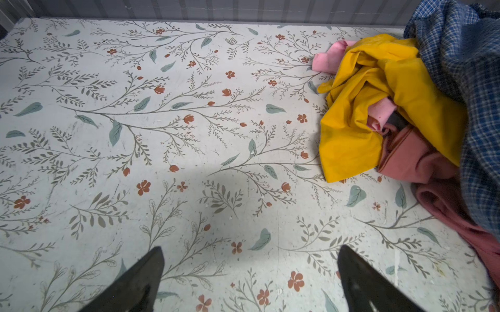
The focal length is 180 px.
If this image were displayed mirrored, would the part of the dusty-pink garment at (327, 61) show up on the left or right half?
left
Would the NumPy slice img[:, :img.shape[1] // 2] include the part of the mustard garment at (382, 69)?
no
